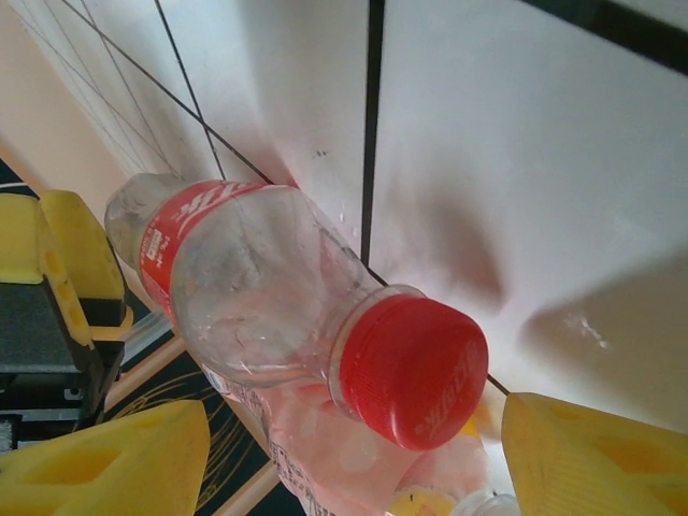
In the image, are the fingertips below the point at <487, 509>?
no

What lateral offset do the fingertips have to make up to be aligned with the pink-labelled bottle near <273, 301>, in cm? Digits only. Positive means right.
-2.2

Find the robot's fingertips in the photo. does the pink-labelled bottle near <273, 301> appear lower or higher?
higher

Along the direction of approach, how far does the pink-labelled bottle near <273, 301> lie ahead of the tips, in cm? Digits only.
3.6

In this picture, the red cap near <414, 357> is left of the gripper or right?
right

